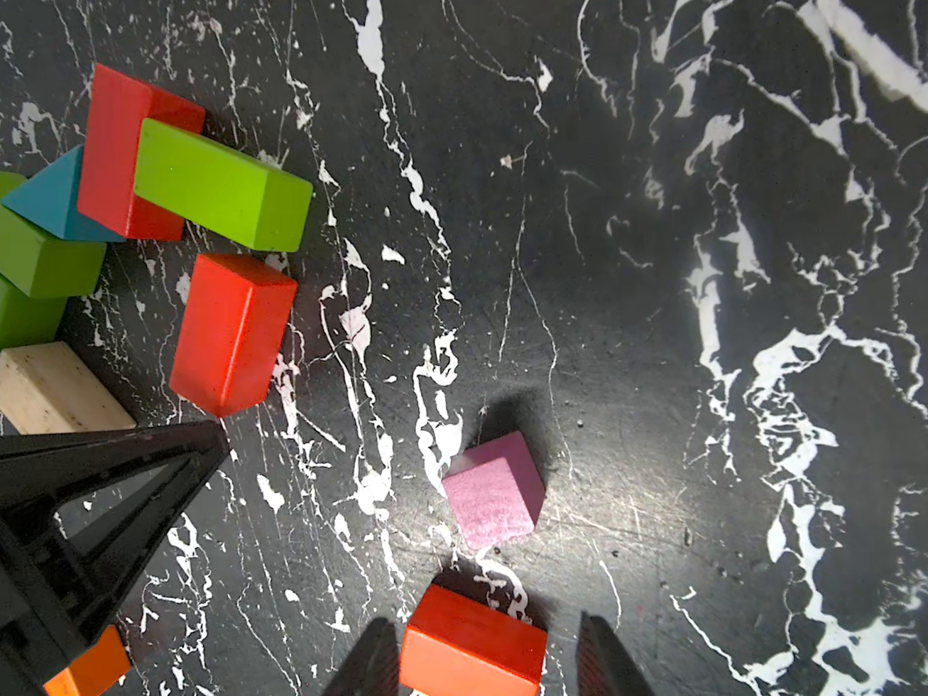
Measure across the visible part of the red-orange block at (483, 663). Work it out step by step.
Physical size ≈ 5.8 cm
Edges: (406, 629), (538, 687)
Size in the image = √((538 - 406)² + (687 - 629)²) = 144 px
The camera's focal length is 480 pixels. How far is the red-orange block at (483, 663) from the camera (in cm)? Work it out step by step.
Depth = focal length × physical size / size in the image = 480 × 5.8 / 144 = 19.3 cm
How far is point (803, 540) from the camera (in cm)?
18.4
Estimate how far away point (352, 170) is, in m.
0.203
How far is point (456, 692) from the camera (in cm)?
20.1
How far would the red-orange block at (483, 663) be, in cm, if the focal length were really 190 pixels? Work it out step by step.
Depth = focal length × physical size / size in the image = 190 × 5.8 / 144 = 7.7 cm
